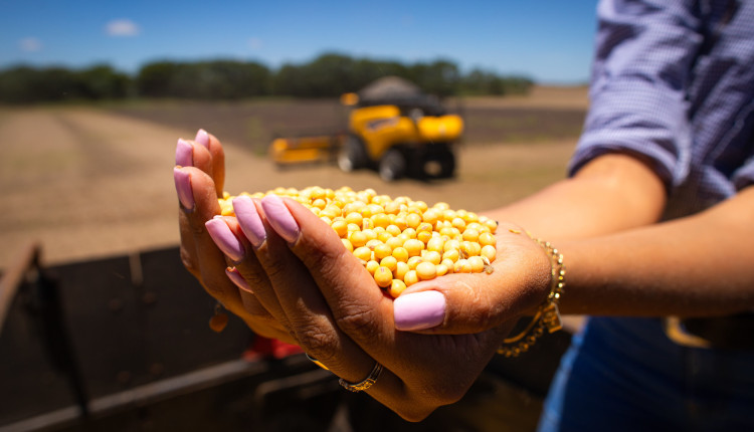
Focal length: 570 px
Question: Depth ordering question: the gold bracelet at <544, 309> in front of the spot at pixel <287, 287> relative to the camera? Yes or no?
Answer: no

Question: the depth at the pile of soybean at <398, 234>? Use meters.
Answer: 0.274

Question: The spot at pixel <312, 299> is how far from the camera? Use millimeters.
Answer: 220

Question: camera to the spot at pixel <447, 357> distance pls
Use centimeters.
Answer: 22.3

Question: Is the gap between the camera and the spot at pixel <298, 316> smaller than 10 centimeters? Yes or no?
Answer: no

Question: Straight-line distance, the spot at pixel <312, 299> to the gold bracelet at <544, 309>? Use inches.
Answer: 4.3

